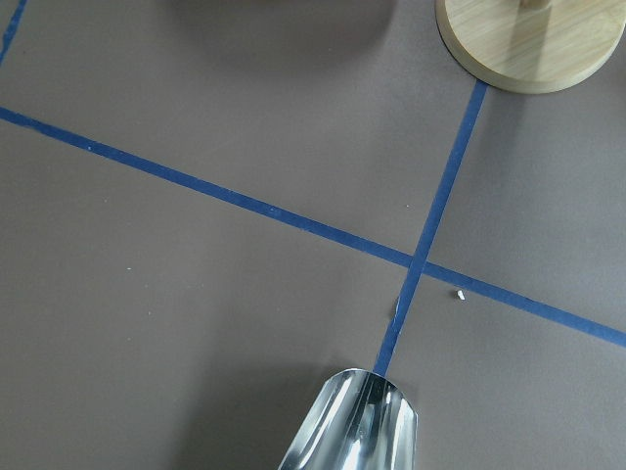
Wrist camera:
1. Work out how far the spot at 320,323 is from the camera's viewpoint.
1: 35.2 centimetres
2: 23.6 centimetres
1
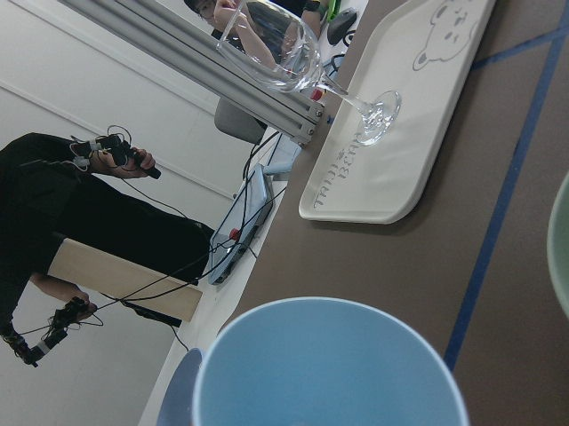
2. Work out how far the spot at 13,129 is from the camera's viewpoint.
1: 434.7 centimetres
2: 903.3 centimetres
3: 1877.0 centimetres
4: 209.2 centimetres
4
